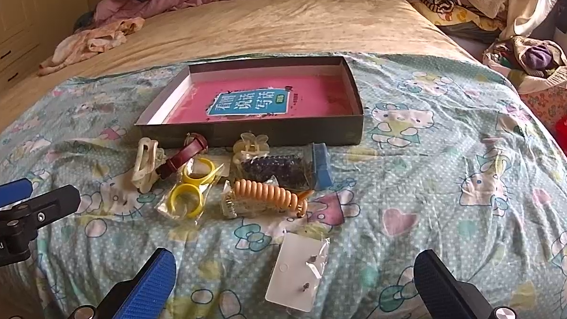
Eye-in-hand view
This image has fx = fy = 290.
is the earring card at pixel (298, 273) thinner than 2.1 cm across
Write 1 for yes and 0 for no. 0
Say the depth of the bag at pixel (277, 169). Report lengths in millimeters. I'd estimate 311 mm.
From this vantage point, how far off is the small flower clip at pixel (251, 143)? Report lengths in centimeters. I'd estimate 33.7 cm.
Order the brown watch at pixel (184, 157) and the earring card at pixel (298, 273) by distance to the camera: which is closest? The earring card is the nearer one.
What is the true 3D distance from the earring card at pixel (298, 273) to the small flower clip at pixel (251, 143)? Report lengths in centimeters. roughly 16.5 cm
